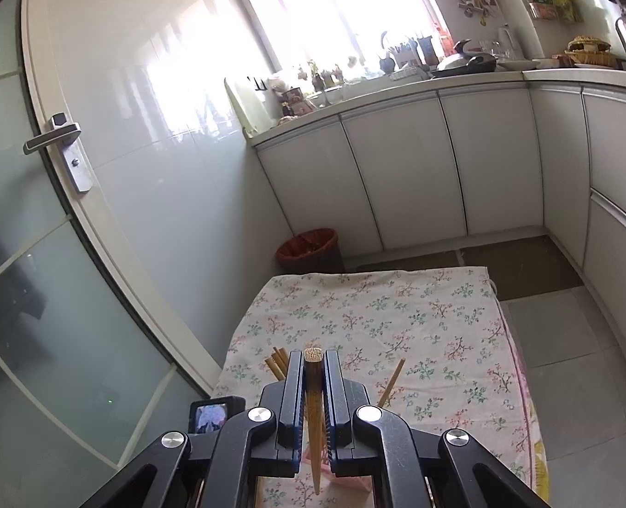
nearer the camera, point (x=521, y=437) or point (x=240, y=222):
Point (x=521, y=437)
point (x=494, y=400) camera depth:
0.320 m
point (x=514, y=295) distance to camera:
0.833 m
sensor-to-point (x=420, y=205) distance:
1.105 m
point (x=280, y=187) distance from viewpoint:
1.227 m
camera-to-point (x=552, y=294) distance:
0.745 m
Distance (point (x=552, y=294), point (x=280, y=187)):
1.187 m
